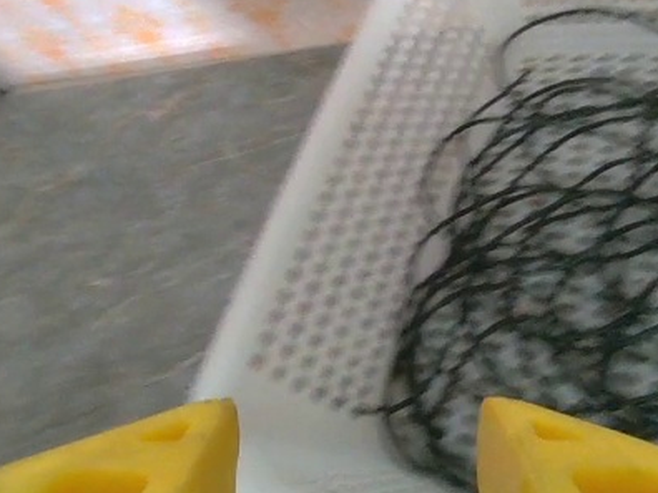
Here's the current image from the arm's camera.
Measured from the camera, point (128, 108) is sixty-one centimetres away.
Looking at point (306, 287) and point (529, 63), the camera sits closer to point (306, 287).
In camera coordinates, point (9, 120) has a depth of seventy-one centimetres.
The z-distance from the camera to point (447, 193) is thirty-seven centimetres.
